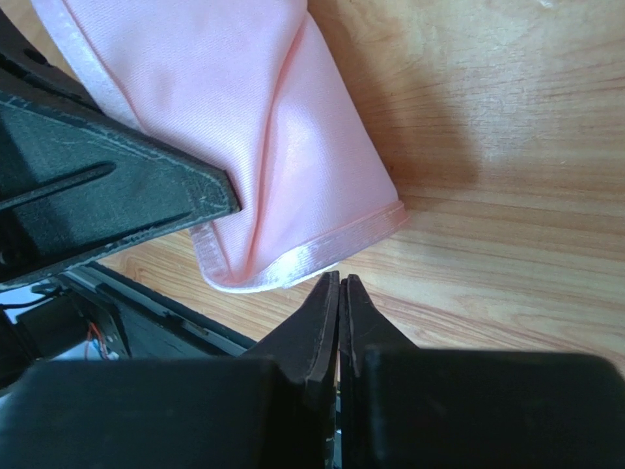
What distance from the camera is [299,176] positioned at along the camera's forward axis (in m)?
0.131

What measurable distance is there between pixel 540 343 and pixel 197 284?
0.230 metres

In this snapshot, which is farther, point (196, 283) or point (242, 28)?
point (196, 283)

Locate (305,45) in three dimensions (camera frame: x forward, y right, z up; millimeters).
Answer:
(136, -2, 61)

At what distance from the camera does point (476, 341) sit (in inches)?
6.19

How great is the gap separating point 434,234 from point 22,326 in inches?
19.08

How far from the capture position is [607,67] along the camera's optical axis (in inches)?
3.80

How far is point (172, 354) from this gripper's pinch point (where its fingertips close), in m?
0.299

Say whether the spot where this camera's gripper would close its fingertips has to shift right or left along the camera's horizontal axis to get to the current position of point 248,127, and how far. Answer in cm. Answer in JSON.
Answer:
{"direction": "left", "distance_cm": 2.8}

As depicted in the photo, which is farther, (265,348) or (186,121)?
(186,121)

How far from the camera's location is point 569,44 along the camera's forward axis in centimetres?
10.0

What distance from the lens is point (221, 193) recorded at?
4.90 inches

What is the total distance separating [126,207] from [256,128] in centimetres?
4.6

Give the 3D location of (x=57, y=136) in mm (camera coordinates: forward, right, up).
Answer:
(124, -73, 28)

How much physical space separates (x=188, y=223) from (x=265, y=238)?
24 millimetres

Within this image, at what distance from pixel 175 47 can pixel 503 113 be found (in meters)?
0.099

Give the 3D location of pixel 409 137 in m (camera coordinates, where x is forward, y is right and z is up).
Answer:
(0.141, 0.033, 0.033)

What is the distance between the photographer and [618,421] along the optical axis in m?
0.029

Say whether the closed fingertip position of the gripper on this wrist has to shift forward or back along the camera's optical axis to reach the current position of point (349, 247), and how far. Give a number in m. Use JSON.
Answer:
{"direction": "back", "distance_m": 0.018}

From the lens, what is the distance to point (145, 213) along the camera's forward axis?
0.425ft

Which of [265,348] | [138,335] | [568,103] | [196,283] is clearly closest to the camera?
[265,348]

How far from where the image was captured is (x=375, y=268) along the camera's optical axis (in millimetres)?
178

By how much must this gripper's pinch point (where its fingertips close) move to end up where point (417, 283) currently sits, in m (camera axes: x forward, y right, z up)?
(0.016, 0.033, -0.003)

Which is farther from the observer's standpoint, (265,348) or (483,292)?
(483,292)

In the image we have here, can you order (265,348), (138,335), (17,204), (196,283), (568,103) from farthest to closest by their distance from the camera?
(138,335), (196,283), (17,204), (568,103), (265,348)

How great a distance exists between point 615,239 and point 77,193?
0.157m

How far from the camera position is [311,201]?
0.429ft
